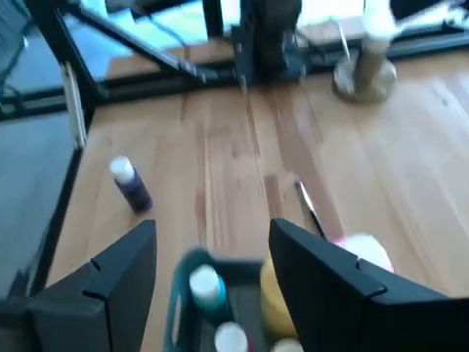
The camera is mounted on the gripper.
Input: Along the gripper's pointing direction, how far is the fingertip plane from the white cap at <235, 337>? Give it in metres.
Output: 0.102 metres
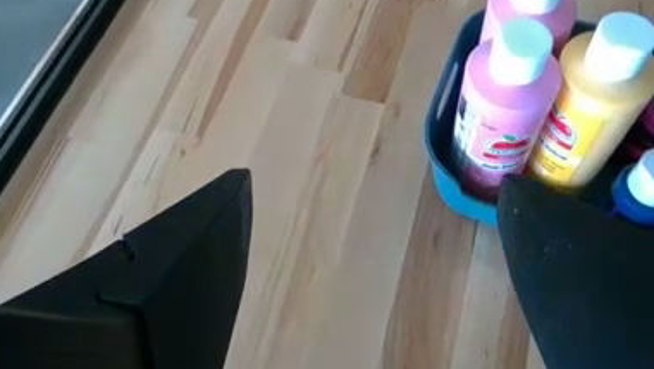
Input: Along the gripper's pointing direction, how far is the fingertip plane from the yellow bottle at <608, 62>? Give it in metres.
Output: 0.161 metres
